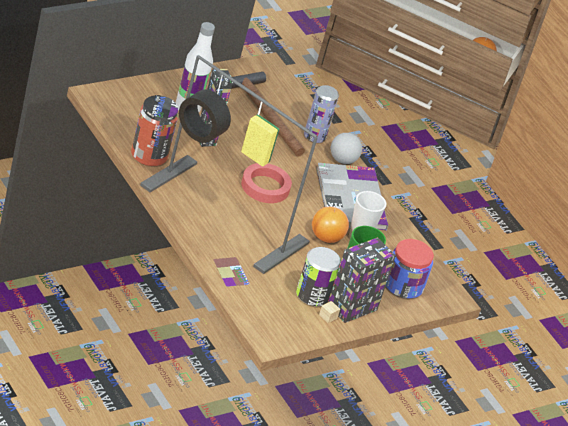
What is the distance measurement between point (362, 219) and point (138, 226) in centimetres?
108.2

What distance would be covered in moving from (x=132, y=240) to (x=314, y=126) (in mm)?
877

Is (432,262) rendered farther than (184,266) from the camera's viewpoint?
No

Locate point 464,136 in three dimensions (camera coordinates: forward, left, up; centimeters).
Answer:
(689.4, -52.0, 22.0)

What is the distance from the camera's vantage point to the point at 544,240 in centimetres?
656.1

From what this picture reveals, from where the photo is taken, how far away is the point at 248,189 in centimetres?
528.4

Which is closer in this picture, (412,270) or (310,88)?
(412,270)

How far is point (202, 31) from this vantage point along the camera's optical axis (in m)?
5.336

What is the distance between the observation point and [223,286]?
16.554 feet

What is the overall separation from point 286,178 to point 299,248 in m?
0.212

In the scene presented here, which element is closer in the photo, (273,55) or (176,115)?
(176,115)

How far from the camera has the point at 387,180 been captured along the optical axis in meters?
6.660

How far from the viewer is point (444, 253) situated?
254.97 inches

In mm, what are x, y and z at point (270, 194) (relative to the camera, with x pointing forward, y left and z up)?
(5273, 31, 41)

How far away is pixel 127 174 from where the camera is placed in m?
5.270

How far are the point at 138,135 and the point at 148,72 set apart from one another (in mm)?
531

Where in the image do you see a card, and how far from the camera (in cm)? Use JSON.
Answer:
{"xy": [231, 272], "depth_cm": 508.4}

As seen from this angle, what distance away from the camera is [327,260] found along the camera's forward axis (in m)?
5.013
